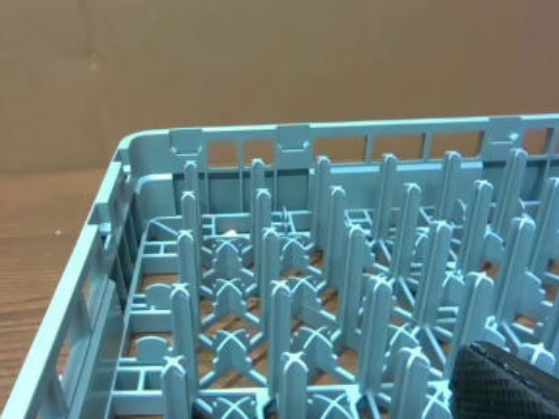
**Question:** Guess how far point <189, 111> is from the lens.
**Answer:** 589 millimetres.

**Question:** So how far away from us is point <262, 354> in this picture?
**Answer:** 348 millimetres.

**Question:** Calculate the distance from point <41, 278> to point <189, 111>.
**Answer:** 266 millimetres.

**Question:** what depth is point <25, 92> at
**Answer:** 553 millimetres.

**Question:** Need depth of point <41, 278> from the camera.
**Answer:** 415 millimetres.

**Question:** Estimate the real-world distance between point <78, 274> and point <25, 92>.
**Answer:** 400 millimetres.

